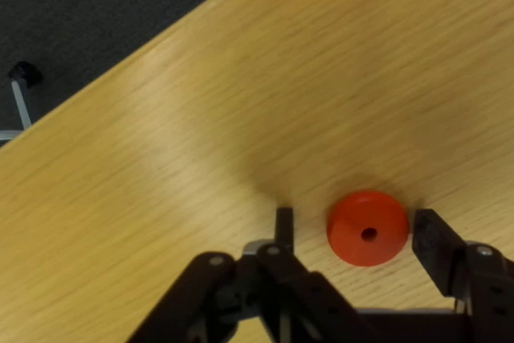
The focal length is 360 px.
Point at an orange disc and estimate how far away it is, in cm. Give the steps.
Location: (367, 222)
Edge pixels: (326, 228), (409, 228)
Apparent size = 409 - 326 = 83 px
Actual size ≈ 3.7 cm
Distance = focal length · actual size / apparent size = 360 · 3.7 / 83 = 16.0 cm
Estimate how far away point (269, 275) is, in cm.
11.0
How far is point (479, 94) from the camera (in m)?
0.148
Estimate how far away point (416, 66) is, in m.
0.142
